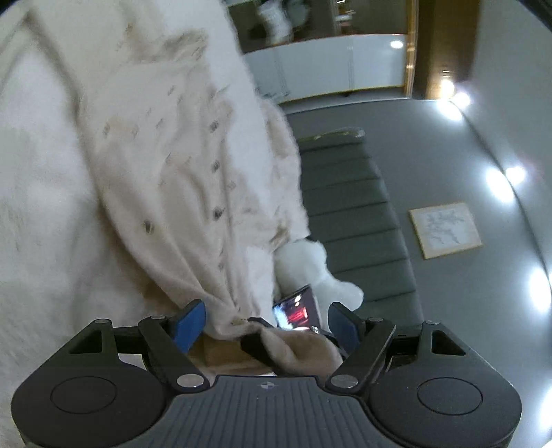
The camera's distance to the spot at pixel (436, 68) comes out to 1.6 m.
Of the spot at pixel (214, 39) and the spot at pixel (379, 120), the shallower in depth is the spot at pixel (214, 39).
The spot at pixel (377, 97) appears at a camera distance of 2.0 m.
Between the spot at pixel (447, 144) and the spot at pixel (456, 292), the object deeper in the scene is the spot at pixel (447, 144).
